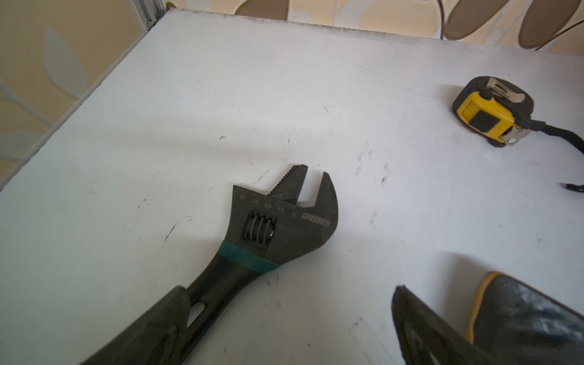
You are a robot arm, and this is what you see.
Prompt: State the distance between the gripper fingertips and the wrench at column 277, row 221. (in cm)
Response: approx. 5.8 centimeters

